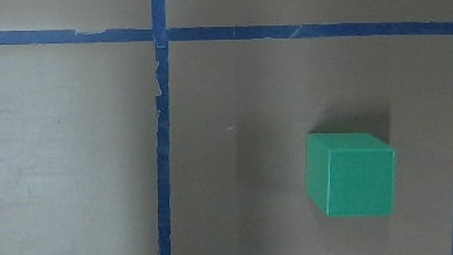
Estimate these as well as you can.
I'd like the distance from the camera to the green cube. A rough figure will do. 418 mm
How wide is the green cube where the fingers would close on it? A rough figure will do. 63 mm
